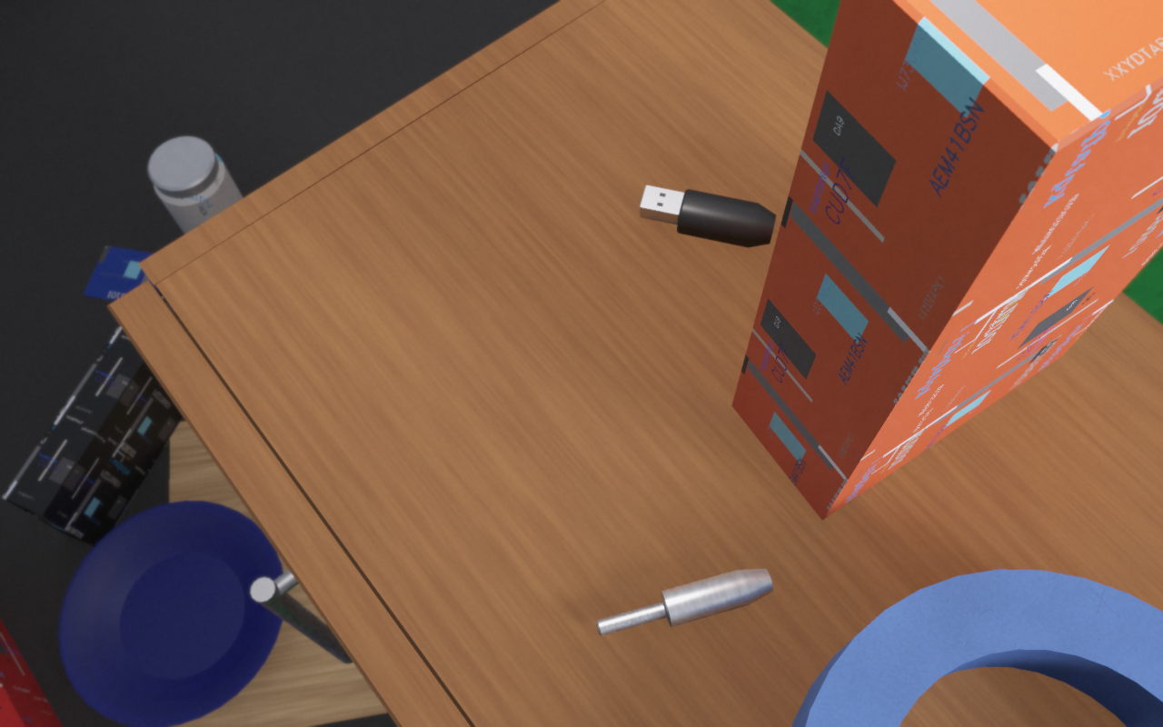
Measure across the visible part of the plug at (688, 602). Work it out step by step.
Actual size ≈ 4.5 cm
Opposite edges: (597, 628), (771, 579)
Size in pixels = √((771 − 597)² + (628 − 579)²) = 181 px
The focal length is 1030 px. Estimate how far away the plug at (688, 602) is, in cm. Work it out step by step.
Depth = focal length × actual size / size in pixels = 1030 × 4.5 / 181 = 25.6 cm
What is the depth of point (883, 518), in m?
0.272
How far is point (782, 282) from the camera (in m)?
0.216
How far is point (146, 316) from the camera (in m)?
0.304
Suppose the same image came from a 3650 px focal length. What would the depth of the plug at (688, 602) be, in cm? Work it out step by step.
Depth = focal length × actual size / size in pixels = 3650 × 4.5 / 181 = 90.7 cm
